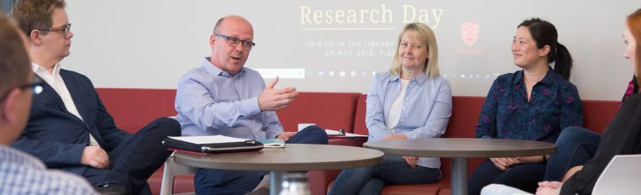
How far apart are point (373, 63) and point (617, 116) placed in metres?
2.64

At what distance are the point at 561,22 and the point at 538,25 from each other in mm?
401

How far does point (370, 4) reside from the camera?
507cm

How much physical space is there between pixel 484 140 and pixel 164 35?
2641 millimetres

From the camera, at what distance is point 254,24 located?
5.36m

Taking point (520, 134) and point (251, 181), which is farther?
point (520, 134)

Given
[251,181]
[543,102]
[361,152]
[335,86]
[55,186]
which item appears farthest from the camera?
[335,86]

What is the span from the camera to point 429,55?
15.1 ft

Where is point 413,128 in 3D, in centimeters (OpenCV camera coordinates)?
(50, 16, 454)

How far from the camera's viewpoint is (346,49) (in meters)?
5.15

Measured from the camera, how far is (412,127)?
14.9 ft

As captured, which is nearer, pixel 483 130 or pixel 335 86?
pixel 483 130

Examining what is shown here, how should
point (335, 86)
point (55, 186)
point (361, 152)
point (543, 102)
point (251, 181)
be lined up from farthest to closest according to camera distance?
point (335, 86)
point (543, 102)
point (251, 181)
point (361, 152)
point (55, 186)

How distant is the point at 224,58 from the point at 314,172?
2.48 ft

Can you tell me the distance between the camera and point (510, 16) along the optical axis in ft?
15.6

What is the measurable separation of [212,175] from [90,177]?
605 millimetres

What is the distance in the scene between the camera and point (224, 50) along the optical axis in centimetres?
403

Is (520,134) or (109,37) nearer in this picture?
(520,134)

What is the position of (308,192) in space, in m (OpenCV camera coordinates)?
(-0.02, 0.17, 1.53)

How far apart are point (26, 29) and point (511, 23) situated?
8.62 feet

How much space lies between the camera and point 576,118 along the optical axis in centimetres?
420

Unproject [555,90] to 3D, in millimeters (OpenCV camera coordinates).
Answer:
(1174, -36, 4247)

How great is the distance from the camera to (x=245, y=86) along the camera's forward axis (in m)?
4.11
